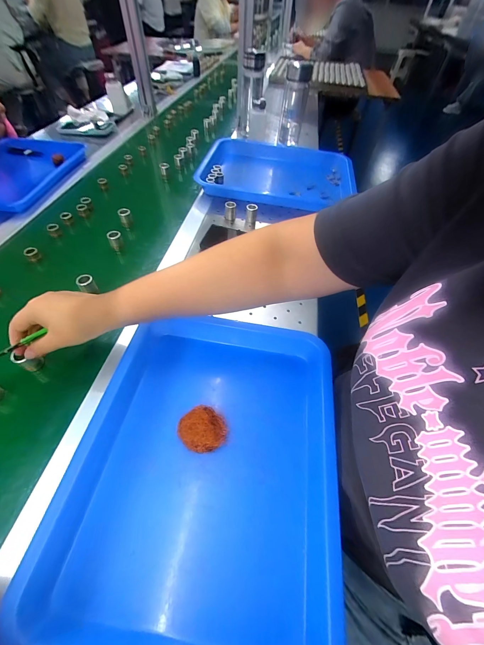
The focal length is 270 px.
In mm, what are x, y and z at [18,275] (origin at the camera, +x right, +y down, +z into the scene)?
(-376, -79, 450)

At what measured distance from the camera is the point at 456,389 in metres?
0.19

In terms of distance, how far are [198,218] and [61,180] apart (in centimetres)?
38.1

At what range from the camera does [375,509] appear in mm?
197

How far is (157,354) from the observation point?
352 mm

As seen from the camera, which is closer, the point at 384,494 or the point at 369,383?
the point at 384,494

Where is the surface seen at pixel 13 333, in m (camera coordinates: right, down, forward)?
(-0.262, 0.012, 0.305)

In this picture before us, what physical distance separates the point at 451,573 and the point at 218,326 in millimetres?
299

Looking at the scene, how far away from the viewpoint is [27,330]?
1.025ft

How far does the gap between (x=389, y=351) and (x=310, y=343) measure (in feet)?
0.47

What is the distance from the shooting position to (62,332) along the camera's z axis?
294mm

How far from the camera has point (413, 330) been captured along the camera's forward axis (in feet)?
0.68

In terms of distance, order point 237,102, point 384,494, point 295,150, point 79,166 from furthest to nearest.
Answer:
1. point 237,102
2. point 295,150
3. point 79,166
4. point 384,494

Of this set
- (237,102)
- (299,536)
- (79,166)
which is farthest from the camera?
(237,102)

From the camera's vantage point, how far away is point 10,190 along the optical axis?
2.364 ft

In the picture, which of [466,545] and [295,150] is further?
[295,150]

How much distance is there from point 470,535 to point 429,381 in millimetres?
92

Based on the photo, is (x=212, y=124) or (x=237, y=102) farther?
(x=237, y=102)

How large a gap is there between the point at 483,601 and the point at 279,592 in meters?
0.17

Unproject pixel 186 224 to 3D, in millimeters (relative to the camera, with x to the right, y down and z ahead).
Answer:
(-119, -211, 577)

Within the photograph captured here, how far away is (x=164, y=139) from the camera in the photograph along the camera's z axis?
36.01 inches

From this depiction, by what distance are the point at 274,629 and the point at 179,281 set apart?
1.062ft

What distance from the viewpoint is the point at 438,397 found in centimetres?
19.5
